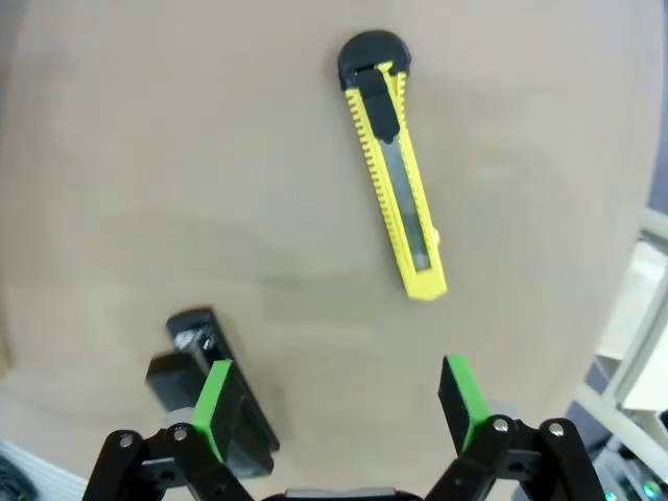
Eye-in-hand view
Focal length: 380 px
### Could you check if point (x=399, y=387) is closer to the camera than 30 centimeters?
Yes.

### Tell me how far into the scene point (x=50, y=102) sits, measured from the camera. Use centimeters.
Point (x=50, y=102) sits about 17.9 centimeters away.

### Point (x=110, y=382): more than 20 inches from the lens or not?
No.

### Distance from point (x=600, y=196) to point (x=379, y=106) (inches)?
Estimated: 6.0 inches.

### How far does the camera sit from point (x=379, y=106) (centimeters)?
17.5 centimeters, roughly.

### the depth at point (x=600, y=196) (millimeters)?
Depth: 197 millimeters.

